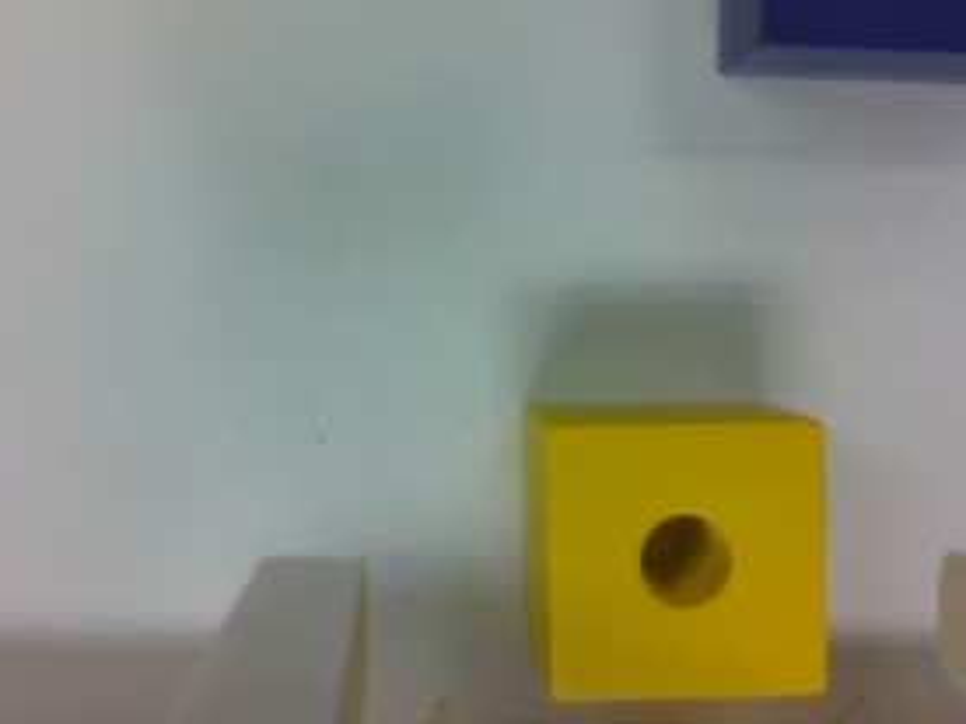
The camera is 9 inches above the work surface.
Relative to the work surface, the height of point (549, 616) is 1 inch.
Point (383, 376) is 0 inches above the work surface.
